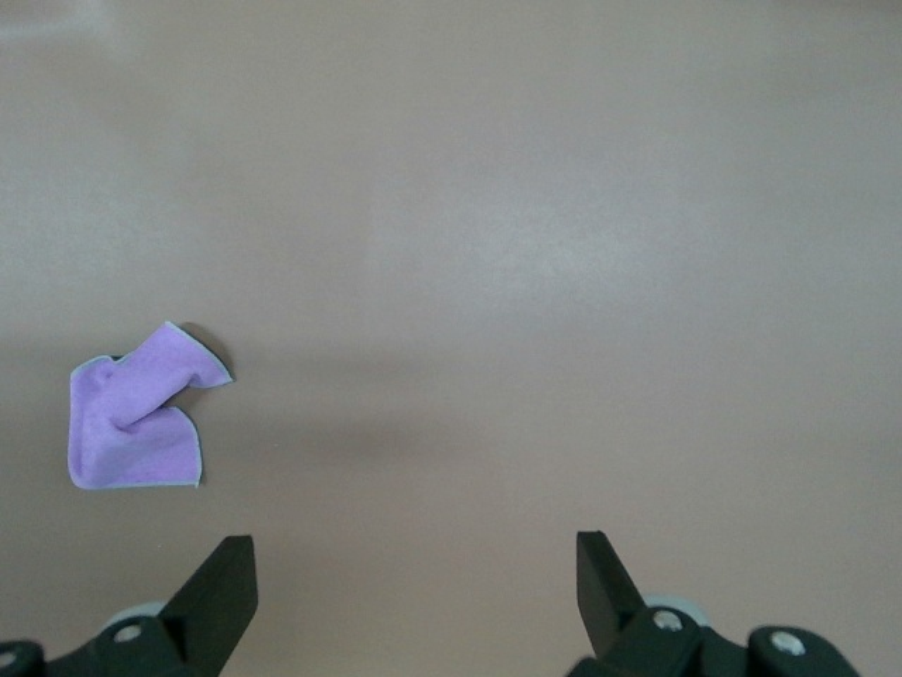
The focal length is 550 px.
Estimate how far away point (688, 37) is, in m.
0.580
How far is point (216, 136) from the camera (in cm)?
58.8
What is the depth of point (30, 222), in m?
0.596
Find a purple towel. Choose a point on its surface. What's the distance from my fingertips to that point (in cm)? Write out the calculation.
Where the fingertips would meet: pixel (418, 539), depth ≈ 16.4 cm
Purple towel: pixel (130, 440), depth ≈ 57.8 cm
Ahead = object depth - fingertip depth = 57.8 - 16.4 = 41.4 cm
Right of the fingertips ≈ -33.5 cm
Down from the fingertips ≈ 4.7 cm
Total distance = √(ahead² + right² + down²) = √(41.4² + (-33.5)² + 4.7²) = 53.5 cm
